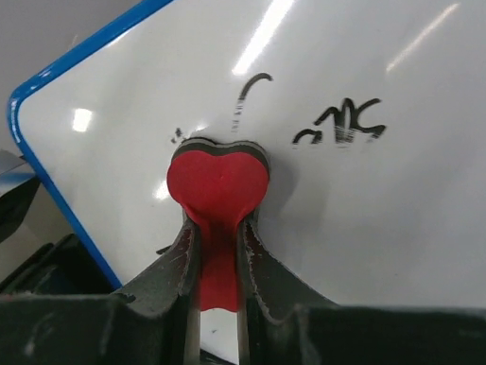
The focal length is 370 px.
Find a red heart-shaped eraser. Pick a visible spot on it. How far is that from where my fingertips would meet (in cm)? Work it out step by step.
Where the fingertips would meet: at (222, 226), depth ≈ 14.9 cm
Red heart-shaped eraser: at (215, 183), depth ≈ 12.9 cm
Ahead = object depth - fingertip depth = 12.9 - 14.9 = -2.0 cm
Right of the fingertips ≈ -0.2 cm
Down from the fingertips ≈ -1.7 cm
Total distance = √(ahead² + right² + down²) = √((-2.0)² + (-0.2)² + (-1.7)²) = 2.6 cm
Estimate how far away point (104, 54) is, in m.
0.144
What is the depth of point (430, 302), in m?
0.146
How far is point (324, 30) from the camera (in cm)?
12.0
